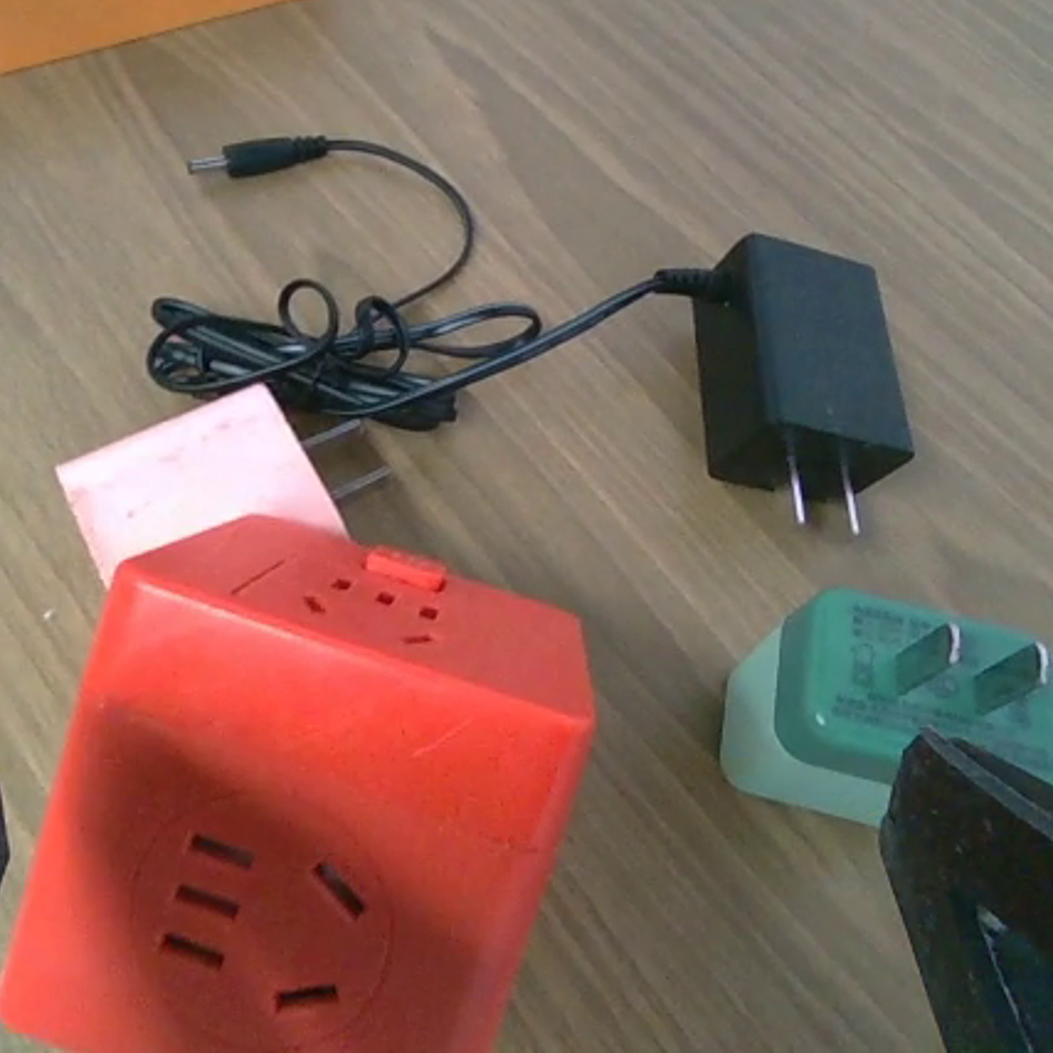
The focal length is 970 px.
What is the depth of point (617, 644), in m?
0.194
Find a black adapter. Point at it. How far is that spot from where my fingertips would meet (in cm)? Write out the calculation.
Where the fingertips would meet: at (448, 797), depth: about 9.6 cm
Black adapter: at (802, 400), depth: about 18.9 cm
Forward = object depth - fingertip depth = 18.9 - 9.6 = 9.3 cm
Right of the fingertips: about 7.0 cm
Down from the fingertips: about -4.6 cm
Distance = sqrt(forward^2 + right^2 + down^2) = sqrt(9.3^2 + 7.0^2 + (-4.6)^2) = 12.5 cm
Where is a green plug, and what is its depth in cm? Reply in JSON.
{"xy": [859, 671], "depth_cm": 14.8}
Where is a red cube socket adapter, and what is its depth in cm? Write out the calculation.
Location: (331, 733)
Edge pixels: (65, 751), (544, 888)
Span in pixels = sqrt((544 - 65)^2 + (888 - 751)^2) = 498 px
True span: about 5.7 cm
Depth = focal length * true span / span in pixels = 970 * 5.7 / 498 = 11.1 cm
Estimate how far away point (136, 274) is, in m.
0.229
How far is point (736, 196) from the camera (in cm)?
25.5
